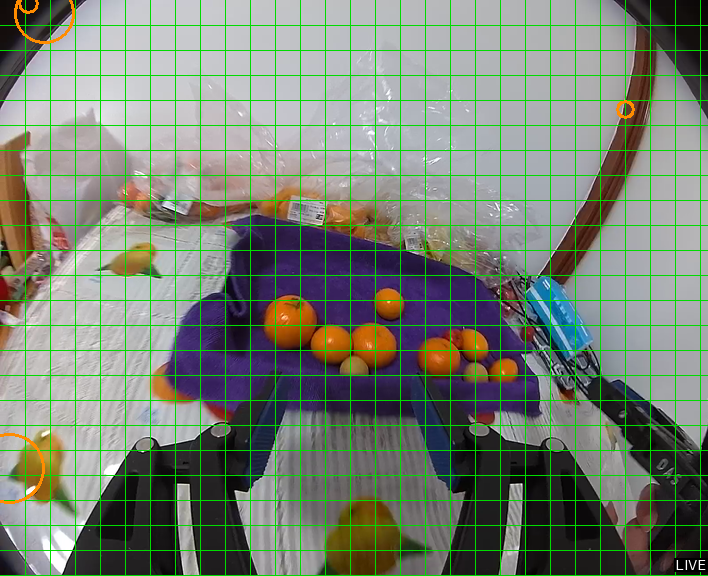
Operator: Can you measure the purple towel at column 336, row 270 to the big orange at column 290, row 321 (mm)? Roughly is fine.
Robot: Around 143 mm.
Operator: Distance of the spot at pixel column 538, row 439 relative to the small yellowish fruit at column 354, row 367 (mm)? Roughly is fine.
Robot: Around 248 mm.
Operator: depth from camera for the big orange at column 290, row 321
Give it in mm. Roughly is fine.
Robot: Around 206 mm.
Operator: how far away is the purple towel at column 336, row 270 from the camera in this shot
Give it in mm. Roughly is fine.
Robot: Around 334 mm.
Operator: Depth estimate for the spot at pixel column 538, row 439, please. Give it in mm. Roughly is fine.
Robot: Around 237 mm.
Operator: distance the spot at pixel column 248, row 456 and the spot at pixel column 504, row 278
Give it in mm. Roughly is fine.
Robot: Around 410 mm.
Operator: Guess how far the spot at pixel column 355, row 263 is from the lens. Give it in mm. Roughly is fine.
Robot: Around 350 mm.
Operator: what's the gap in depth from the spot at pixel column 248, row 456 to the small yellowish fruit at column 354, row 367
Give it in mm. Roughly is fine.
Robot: Around 143 mm.
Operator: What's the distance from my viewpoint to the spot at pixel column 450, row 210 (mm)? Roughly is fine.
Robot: Around 335 mm.
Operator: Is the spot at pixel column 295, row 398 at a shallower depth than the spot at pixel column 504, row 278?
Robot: Yes.
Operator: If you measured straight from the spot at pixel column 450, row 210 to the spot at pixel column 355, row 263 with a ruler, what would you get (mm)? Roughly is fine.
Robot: Around 151 mm.
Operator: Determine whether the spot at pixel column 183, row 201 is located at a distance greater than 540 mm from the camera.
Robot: No.
